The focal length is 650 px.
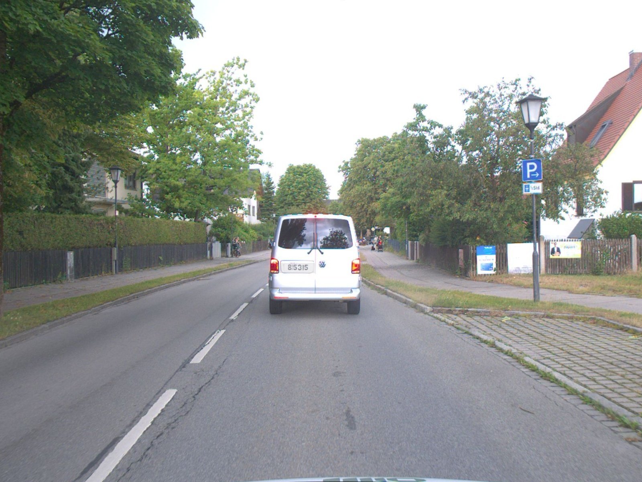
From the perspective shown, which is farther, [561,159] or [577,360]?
[561,159]

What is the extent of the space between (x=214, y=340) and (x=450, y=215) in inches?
540

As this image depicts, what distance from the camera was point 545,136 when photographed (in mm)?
19570

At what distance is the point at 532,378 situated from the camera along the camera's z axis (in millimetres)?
7230

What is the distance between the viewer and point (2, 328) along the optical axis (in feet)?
38.1

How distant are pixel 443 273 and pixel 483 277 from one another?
4.21 metres

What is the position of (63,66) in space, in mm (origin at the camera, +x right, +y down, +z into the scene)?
(-4242, -2747, 10823)

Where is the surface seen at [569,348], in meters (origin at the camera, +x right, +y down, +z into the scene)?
(3.43, 1.41, 8.86)

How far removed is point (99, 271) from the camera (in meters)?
25.1

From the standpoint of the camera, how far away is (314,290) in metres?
12.3

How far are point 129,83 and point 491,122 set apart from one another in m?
11.7

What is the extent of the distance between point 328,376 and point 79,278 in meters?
18.4

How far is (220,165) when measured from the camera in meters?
38.9

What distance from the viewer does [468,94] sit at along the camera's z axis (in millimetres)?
20820

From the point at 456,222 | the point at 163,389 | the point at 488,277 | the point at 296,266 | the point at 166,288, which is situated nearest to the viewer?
the point at 163,389

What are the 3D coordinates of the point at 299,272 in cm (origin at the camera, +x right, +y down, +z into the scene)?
(-41, 56, 1232)

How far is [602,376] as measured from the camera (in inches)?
277

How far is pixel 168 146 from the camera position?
3888 cm

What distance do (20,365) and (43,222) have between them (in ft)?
42.8

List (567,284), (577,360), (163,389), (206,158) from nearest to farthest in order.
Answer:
(163,389) → (577,360) → (567,284) → (206,158)

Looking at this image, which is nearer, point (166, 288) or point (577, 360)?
point (577, 360)

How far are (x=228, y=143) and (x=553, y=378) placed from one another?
1328 inches

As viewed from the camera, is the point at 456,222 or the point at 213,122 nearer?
the point at 456,222
